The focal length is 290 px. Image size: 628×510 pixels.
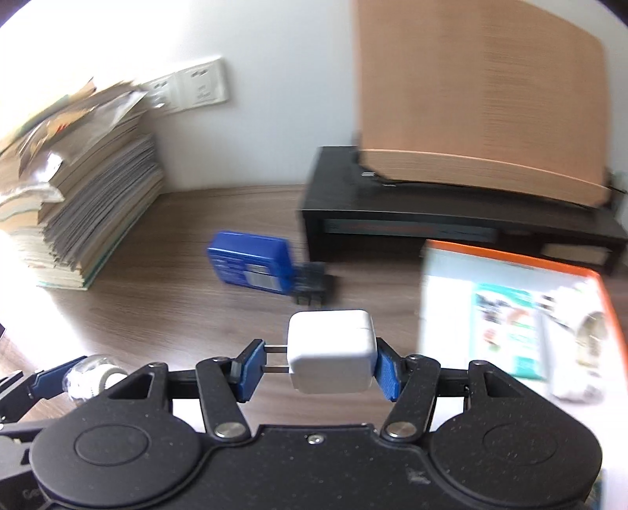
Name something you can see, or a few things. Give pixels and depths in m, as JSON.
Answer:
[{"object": "bottle", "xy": [88, 379], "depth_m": 0.123}, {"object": "blue box", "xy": [251, 267], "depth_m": 0.297}, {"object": "white plug charger", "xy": [331, 362], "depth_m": 0.112}, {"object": "wooden board", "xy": [483, 94], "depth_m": 0.255}, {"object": "black plug", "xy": [312, 288], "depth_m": 0.295}, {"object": "orange-rimmed white tray", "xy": [510, 259], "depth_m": 0.270}]

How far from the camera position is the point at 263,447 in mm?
52

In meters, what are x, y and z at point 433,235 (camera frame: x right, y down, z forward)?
(0.155, -0.053, 0.365)

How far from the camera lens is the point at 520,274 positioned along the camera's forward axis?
27.4 cm

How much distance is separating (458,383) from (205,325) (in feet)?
0.894

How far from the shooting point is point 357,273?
13.24 inches

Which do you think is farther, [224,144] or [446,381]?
[224,144]

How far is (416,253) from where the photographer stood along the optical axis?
0.350m

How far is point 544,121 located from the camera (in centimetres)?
24.8

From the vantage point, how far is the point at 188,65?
1.212ft

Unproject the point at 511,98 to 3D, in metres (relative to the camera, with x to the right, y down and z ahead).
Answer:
(0.237, -0.214, 0.247)

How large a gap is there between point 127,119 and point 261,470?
0.557 meters

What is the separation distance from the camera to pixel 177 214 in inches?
18.66

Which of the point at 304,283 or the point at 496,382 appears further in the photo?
the point at 304,283

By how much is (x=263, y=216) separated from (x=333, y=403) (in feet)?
0.996

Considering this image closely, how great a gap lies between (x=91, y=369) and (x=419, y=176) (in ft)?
1.165

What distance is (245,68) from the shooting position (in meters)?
0.375
